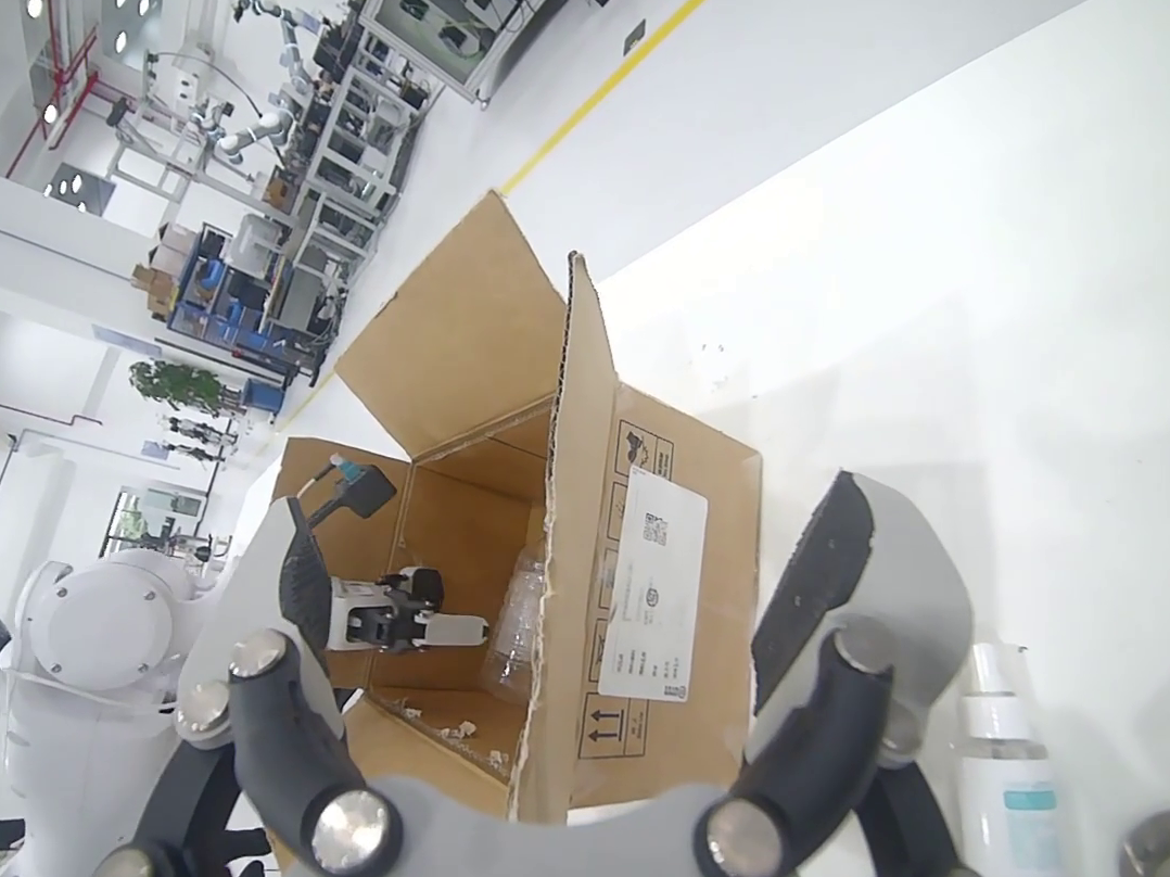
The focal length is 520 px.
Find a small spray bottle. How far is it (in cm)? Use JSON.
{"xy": [1010, 836], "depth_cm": 22.6}
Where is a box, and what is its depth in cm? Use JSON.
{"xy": [519, 427], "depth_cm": 40.3}
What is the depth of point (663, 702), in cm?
27.0
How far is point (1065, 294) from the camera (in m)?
0.26
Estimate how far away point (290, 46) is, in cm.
459.8
